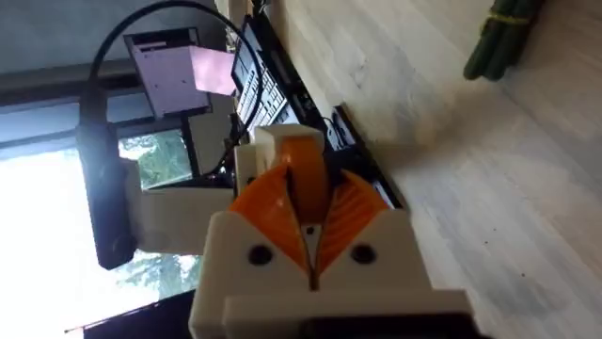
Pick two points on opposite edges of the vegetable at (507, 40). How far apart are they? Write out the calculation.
Real span: about 3.3 cm
Edge pixels: (481, 29), (523, 47)
Span in the image = sqrt((523 - 481)^2 + (47 - 29)^2) = 46 px
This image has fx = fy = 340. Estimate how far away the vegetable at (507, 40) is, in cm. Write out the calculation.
Distance from the camera = focal length * real span / span in the image = 340 * 3.3 / 46 = 24.4 cm
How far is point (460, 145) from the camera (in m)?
0.31
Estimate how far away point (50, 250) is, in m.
2.93
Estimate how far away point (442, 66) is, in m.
0.32
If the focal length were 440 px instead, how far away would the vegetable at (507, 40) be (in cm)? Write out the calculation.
Distance from the camera = focal length * real span / span in the image = 440 * 3.3 / 46 = 31.6 cm
